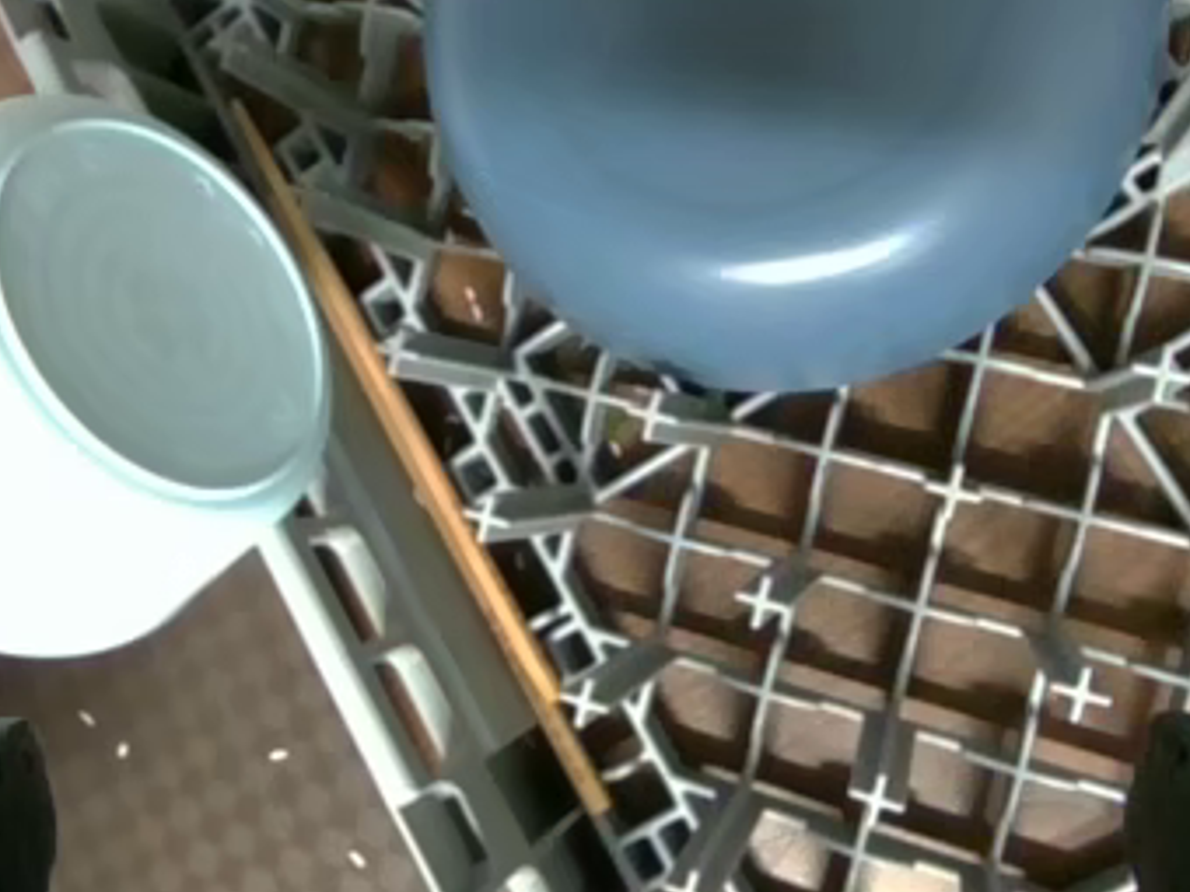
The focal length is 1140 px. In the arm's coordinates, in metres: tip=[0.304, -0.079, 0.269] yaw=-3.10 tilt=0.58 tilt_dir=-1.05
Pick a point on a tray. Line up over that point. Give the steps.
Tray: at (869, 592)
Where the gripper would land: (853, 577)
Offset right in the picture: about 0.006 m
Offset up in the picture: about -0.004 m
Picture right, in the arm's axes = (cos(yaw), sin(yaw)) = (cos(-3.10), sin(-3.10)) = (-0.999, -0.042)
Picture up, in the arm's axes = (-sin(yaw), cos(yaw)) = (0.042, -0.999)
Move = offset right * picture right + offset up * picture up = 0.006 * (-0.999, -0.042) + (-0.004) * (0.042, -0.999) = (-0.006, 0.004) m
Goal = tip + move = (0.304, -0.079) + (-0.006, 0.004) = (0.298, -0.075) m
Length of the move = sqrt((-0.006)^2 + 0.004^2) = 0.007 m
Lined up already (within 0.02 m)? 0.007 < 0.02, so yes
